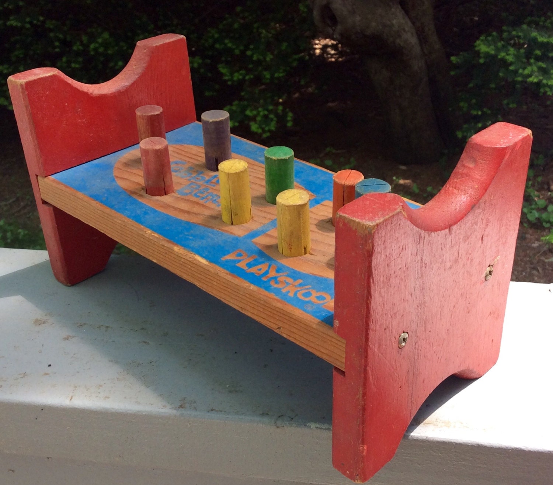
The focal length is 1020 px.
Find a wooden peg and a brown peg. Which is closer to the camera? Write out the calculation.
Wooden peg: at (293, 222), depth ~ 48.4 cm
Brown peg: at (216, 138), depth ~ 56.6 cm
Depths: 48.4 < 56.6
Closer to the camera: wooden peg
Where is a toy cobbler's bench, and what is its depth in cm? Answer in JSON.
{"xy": [318, 297], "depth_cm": 46.4}
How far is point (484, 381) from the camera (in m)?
0.532
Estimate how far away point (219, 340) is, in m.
0.571
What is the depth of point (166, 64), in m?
0.624
